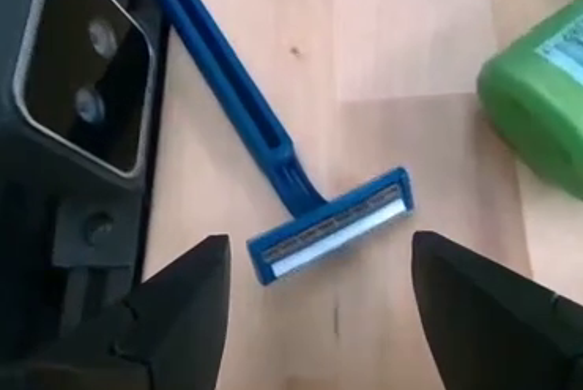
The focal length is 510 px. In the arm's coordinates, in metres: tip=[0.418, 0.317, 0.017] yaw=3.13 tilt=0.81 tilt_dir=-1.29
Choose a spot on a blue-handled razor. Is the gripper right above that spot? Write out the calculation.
Blue-handled razor: at (331, 223)
Going straight down, the gripper lands at: (334, 253)
Error right in the picture ~ 0.001 m
Error up in the picture ~ 0.006 m
Picture right, in the arm's axes = (cos(yaw), sin(yaw)) = (cos(3.13), sin(3.13)) = (-1.000, 0.012)
Picture up, in the arm's axes = (-sin(yaw), cos(yaw)) = (-0.012, -1.000)
Move = error right * picture right + error up * picture up = 0.001 * (-1.000, 0.012) + 0.006 * (-0.012, -1.000) = (-0.001, -0.006) m
Goal = tip + move = (0.418, 0.317) + (-0.001, -0.006) = (0.417, 0.311) m
Length of the move = sqrt((-0.001)**2 + (-0.006)**2) = 0.006 m
Lined up (within 0.02 m)? 0.006 < 0.02, so yes
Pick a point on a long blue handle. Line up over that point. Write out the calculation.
Long blue handle: at (262, 131)
Going straight down, the gripper lands at: (334, 253)
Error right in the picture ~ -0.019 m
Error up in the picture ~ 0.036 m
Picture right, in the arm's axes = (cos(yaw), sin(yaw)) = (cos(3.13), sin(3.13)) = (-1.000, 0.012)
Picture up, in the arm's axes = (-sin(yaw), cos(yaw)) = (-0.012, -1.000)
Move = error right * picture right + error up * picture up = -0.019 * (-1.000, 0.012) + 0.036 * (-0.012, -1.000) = (0.019, -0.036) m
Goal = tip + move = (0.418, 0.317) + (0.019, -0.036) = (0.437, 0.281) m
Length of the move = sqrt(0.019**2 + (-0.036)**2) = 0.041 m
Lined up before moving (within 0.02 m)? 0.041 >= 0.02, so no
